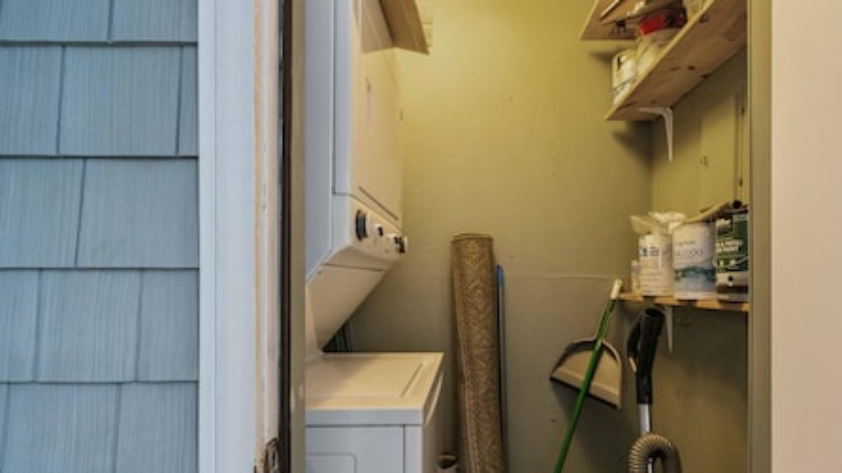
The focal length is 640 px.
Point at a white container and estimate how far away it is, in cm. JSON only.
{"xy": [694, 260], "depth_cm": 174.5}
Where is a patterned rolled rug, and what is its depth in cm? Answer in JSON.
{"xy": [481, 419], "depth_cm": 243.3}
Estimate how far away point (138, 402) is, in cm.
107.5
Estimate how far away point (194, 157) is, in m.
1.075
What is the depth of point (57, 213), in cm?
107.3
